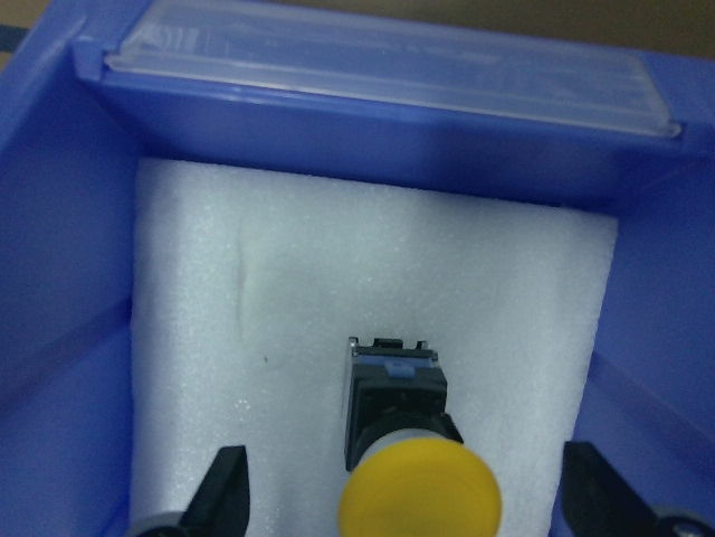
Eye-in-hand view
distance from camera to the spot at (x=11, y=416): 13.0 centimeters.
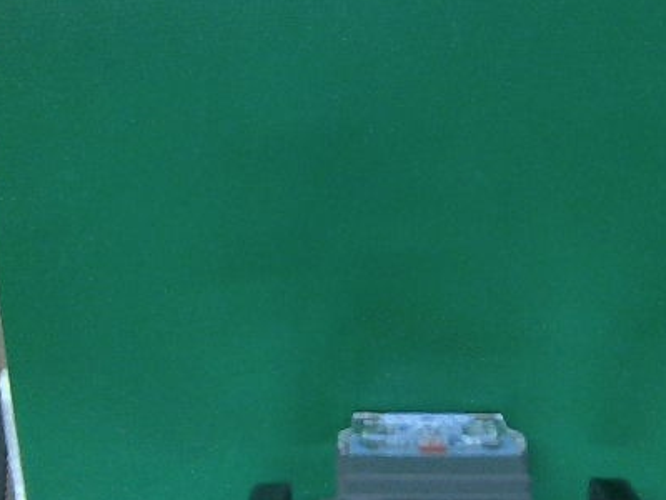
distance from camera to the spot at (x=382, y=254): 16.0 centimeters.
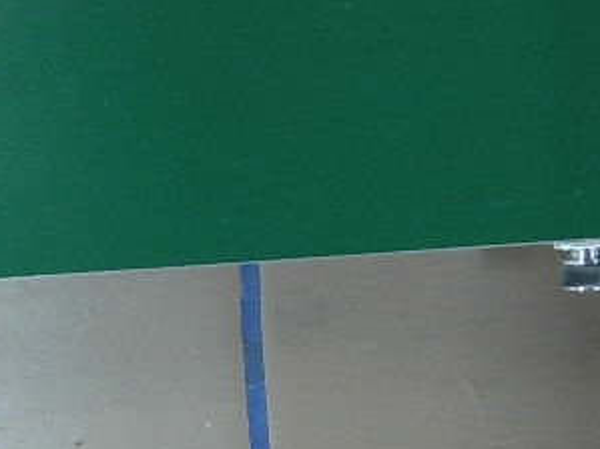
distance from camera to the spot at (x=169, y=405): 47.1 centimeters.
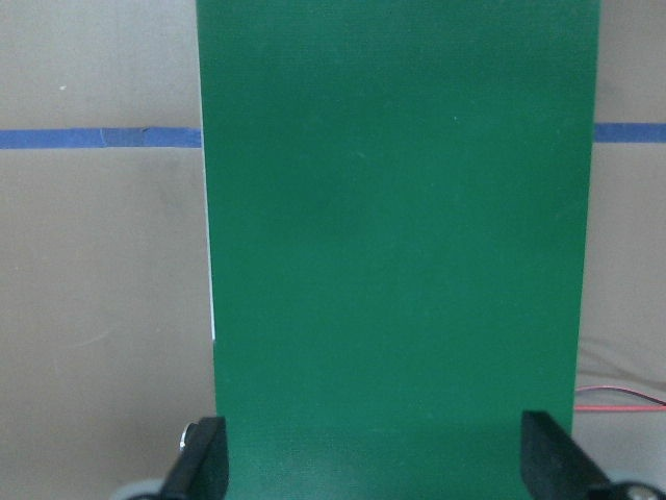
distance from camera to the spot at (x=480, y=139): 18.5 centimeters.
